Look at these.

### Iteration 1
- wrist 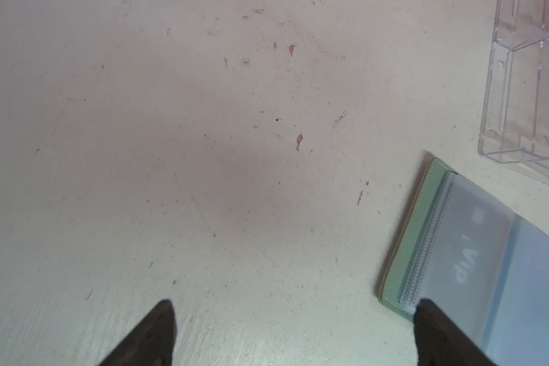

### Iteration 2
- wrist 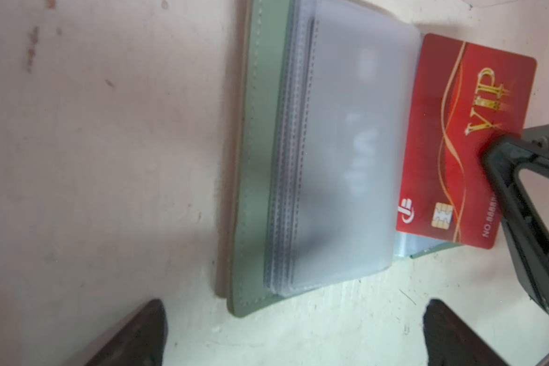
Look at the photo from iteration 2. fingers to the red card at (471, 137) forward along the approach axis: 0.07 m.
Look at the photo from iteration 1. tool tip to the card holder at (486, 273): 0.20 m.
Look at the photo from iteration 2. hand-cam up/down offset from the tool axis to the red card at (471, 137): 0.02 m up.
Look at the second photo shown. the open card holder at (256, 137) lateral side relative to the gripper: Left.
